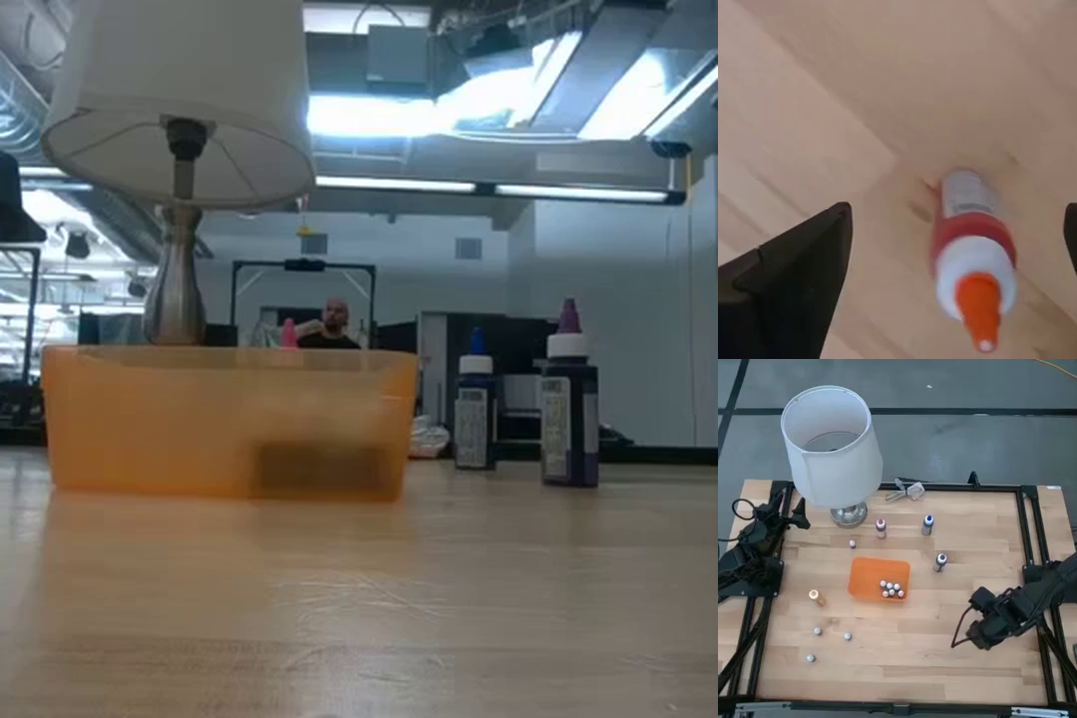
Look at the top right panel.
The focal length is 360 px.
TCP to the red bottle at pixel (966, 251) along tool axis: 16 millimeters
